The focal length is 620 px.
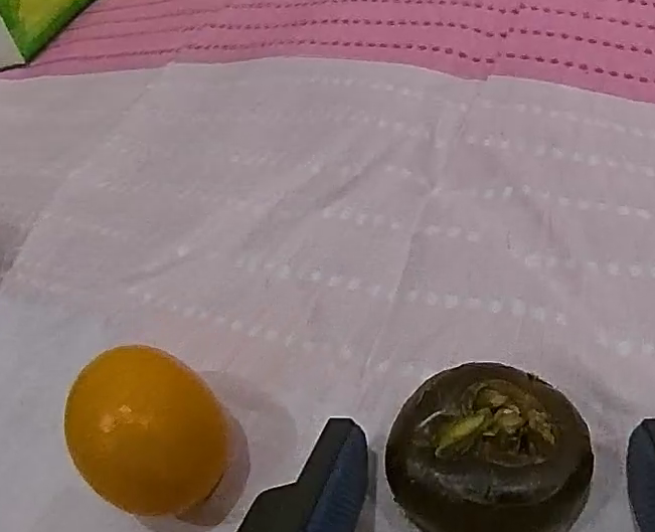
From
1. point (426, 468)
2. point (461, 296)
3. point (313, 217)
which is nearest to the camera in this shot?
point (426, 468)

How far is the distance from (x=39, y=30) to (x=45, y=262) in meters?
0.233

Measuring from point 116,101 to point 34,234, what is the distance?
82mm

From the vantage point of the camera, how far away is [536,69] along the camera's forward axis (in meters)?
0.199

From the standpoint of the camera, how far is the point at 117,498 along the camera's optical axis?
0.120 meters

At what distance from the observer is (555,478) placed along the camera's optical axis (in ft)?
0.318

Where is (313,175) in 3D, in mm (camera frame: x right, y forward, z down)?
(-5, 193, -28)

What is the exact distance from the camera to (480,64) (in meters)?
0.211

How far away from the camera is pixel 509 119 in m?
0.184

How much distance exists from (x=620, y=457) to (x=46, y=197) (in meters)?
0.225

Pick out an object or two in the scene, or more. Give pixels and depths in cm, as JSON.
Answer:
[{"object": "dark brown fruit", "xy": [489, 456], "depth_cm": 10.0}, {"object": "loose orange", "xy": [144, 444], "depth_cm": 11.5}]

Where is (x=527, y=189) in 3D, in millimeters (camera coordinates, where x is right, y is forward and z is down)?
(55, 164, -21)

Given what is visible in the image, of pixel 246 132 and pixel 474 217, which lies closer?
pixel 474 217

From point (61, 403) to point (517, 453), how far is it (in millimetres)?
127

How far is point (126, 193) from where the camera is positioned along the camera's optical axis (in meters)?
0.217

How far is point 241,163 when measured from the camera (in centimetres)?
20.7

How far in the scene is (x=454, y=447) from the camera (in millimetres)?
103

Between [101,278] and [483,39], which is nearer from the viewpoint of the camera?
[101,278]
